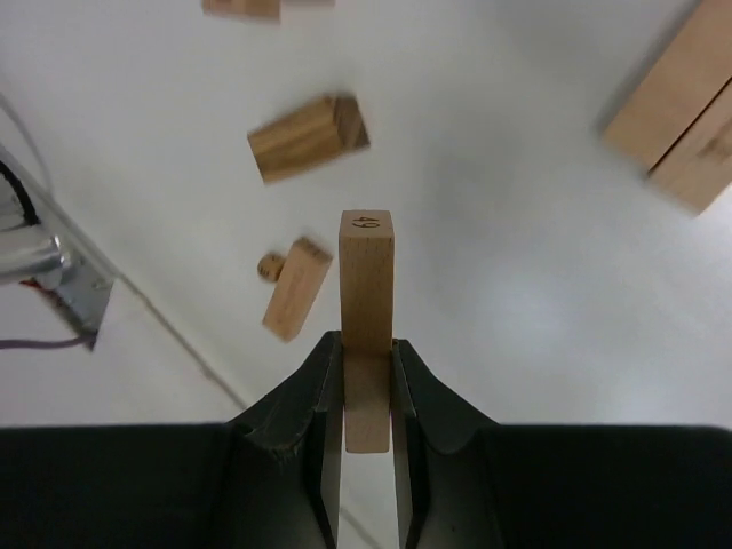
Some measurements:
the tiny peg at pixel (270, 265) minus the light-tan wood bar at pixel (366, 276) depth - 187 millimetres
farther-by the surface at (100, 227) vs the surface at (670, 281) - 198 millimetres
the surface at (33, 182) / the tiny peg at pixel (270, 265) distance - 297 millimetres
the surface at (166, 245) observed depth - 367 millimetres
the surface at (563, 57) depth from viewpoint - 195 millimetres
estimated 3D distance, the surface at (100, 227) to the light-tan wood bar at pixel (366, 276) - 380 millimetres
